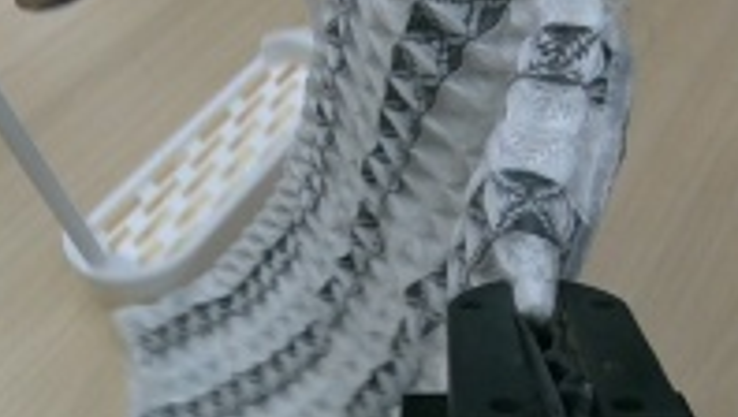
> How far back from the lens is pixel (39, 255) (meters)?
It's about 0.37 m away.
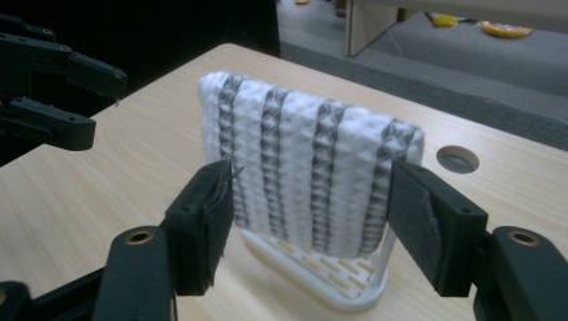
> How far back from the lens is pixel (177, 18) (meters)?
It's about 1.28 m away.
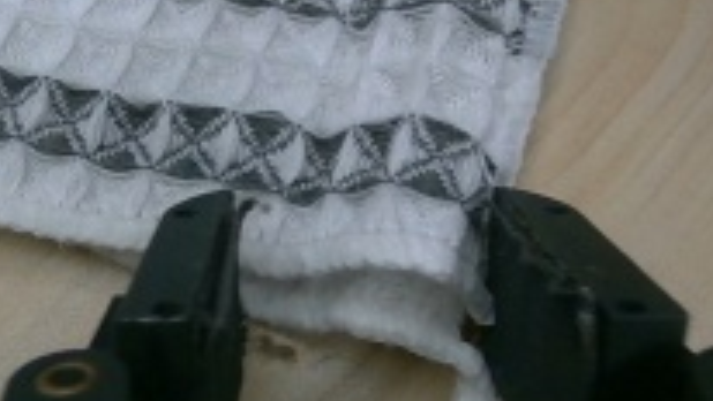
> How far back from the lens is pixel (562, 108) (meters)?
It's about 0.12 m away.
